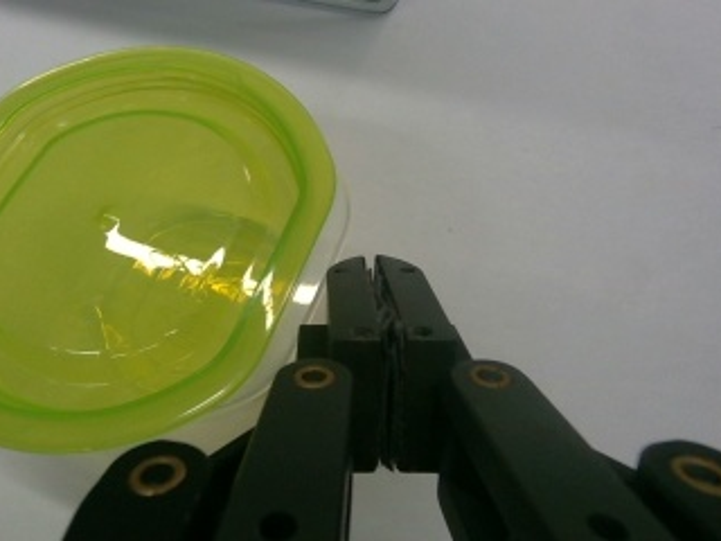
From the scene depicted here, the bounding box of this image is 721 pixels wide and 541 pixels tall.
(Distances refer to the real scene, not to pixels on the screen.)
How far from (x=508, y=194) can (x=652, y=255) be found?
0.050 meters

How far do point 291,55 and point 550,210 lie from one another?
0.417 feet

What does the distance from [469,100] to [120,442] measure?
172mm

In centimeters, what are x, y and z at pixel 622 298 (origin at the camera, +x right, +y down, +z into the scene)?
(8.3, 0.9, 16.1)

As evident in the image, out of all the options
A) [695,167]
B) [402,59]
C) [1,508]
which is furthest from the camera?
[402,59]

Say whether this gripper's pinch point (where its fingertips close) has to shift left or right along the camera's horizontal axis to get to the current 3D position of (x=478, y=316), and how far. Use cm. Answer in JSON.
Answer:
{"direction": "right", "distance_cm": 3.6}

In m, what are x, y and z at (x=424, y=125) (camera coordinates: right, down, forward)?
(0.025, -0.057, 0.193)

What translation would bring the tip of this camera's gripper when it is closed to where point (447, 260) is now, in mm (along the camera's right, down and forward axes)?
(28, -10, 56)

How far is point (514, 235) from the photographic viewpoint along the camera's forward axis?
17.1 centimetres

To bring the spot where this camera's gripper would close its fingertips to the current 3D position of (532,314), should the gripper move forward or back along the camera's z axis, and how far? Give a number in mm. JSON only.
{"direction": "forward", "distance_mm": 47}

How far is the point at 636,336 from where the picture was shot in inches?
6.11

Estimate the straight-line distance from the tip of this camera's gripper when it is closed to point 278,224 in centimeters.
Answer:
7.2

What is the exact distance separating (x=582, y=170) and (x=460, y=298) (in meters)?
0.067

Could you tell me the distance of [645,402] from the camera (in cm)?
14.7

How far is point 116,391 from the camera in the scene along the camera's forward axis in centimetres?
14.9

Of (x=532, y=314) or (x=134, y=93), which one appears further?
(x=134, y=93)

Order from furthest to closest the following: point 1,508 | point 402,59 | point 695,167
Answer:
point 402,59 > point 695,167 > point 1,508

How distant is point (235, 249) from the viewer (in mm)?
171

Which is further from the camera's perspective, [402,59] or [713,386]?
[402,59]

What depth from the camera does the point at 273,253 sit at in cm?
16.8

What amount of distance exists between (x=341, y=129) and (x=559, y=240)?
9.1 cm

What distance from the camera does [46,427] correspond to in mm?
139

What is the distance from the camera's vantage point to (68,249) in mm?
173

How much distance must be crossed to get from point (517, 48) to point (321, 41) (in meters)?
0.083

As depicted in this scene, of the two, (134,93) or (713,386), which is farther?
(134,93)

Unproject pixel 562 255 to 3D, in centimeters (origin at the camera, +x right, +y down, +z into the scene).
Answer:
(6.7, -0.5, 16.7)

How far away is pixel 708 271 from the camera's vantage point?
16.3cm
